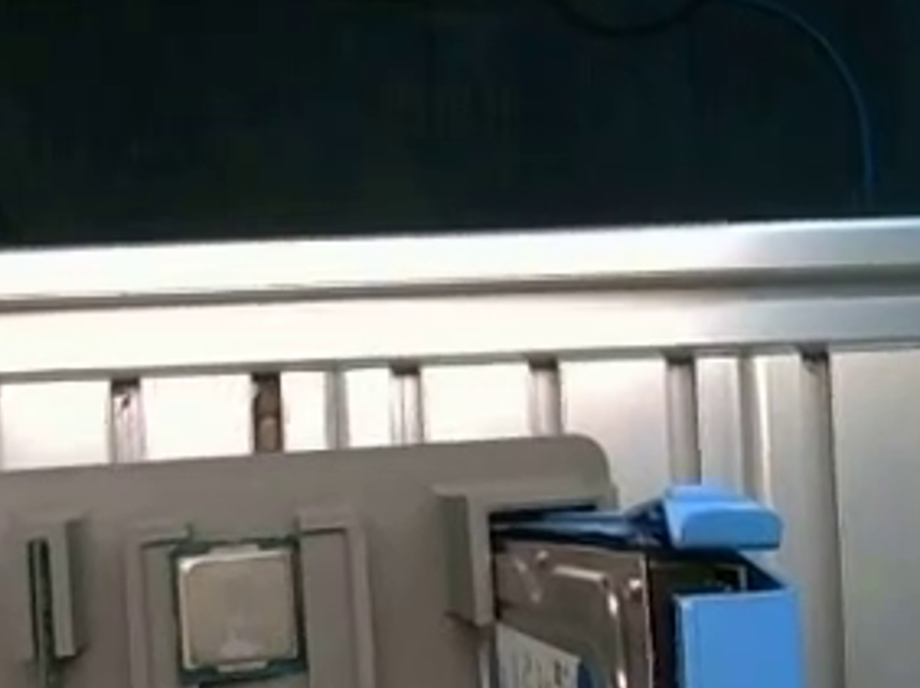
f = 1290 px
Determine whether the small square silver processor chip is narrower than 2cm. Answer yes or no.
no

